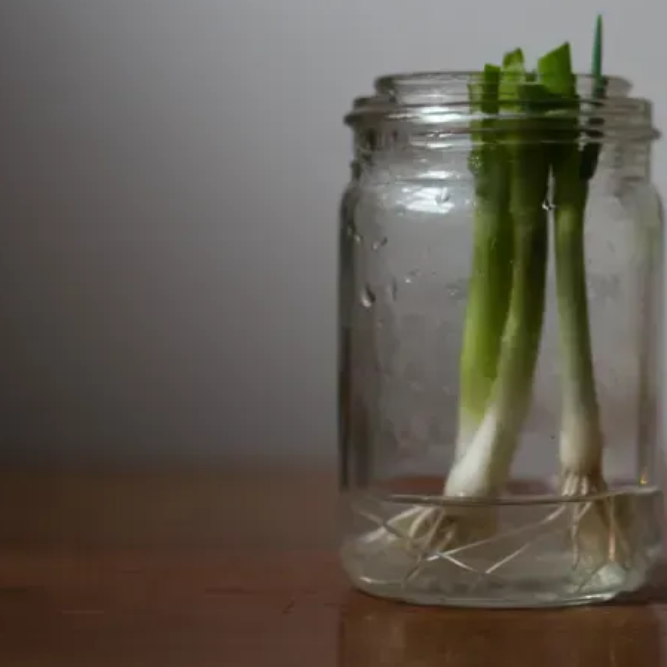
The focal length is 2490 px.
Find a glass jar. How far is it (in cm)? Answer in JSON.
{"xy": [498, 373], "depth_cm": 62.4}
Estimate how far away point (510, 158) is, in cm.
62.7
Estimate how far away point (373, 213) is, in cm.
65.8
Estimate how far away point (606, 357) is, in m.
0.636
